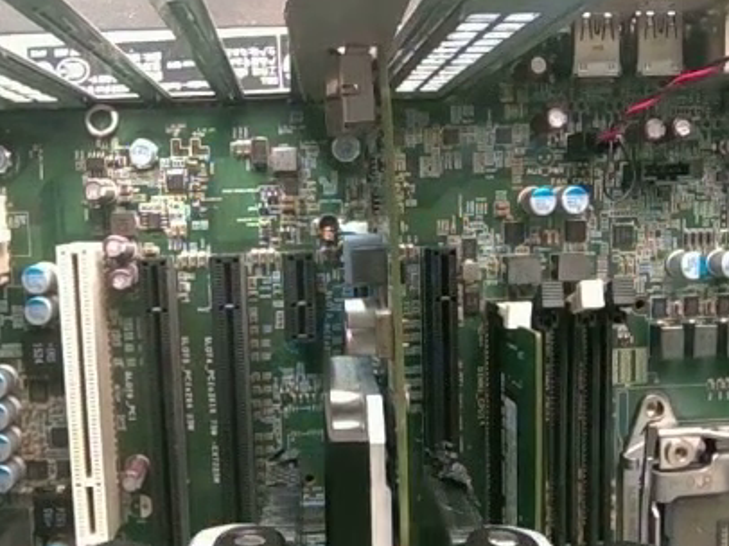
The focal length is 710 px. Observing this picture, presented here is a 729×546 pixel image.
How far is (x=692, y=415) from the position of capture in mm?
224

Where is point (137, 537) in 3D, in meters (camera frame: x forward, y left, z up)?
(0.211, 0.069, -0.080)

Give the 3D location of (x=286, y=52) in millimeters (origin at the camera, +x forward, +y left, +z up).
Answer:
(201, 23, 63)

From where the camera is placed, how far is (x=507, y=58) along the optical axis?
6.04 inches

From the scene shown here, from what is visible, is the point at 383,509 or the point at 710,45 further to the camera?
the point at 710,45

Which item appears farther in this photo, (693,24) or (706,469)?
(706,469)

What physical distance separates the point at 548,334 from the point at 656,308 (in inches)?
1.41

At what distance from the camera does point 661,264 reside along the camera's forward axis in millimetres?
219

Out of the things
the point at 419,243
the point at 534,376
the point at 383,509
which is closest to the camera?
the point at 383,509

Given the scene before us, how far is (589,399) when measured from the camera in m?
0.217

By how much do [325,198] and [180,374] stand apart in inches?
2.64

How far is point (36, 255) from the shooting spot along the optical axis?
7.85 inches

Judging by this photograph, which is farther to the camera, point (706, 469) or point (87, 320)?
point (706, 469)

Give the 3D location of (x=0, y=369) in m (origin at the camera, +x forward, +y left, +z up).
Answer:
(0.198, 0.105, -0.028)

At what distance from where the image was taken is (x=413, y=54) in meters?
0.148

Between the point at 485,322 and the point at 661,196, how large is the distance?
6.5 cm

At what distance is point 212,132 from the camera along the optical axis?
202mm

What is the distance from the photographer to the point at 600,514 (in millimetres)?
221

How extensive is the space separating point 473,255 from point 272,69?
8.0 cm

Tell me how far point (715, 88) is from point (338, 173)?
0.114 meters

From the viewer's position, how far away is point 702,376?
0.732ft

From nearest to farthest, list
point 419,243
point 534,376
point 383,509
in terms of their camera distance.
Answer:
point 383,509
point 534,376
point 419,243

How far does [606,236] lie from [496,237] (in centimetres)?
3.4
